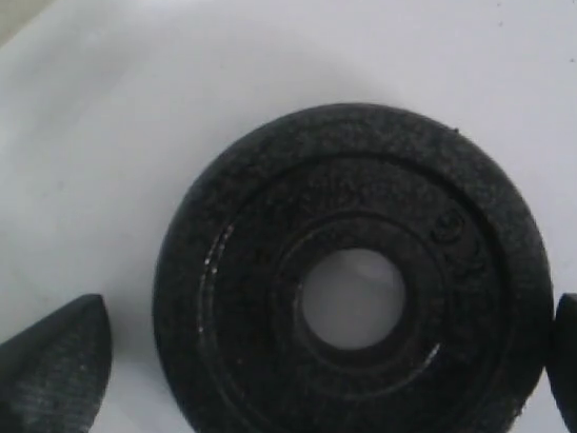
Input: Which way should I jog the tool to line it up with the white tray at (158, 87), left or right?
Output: Left
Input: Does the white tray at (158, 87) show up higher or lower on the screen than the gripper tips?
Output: Higher
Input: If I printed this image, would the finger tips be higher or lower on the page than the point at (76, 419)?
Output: Higher
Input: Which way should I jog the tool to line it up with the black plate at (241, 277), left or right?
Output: Left
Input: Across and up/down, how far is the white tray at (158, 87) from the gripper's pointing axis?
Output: 1.7 inches left; 2.0 inches up
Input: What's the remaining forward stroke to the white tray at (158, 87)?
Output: Approximately 1.3 inches
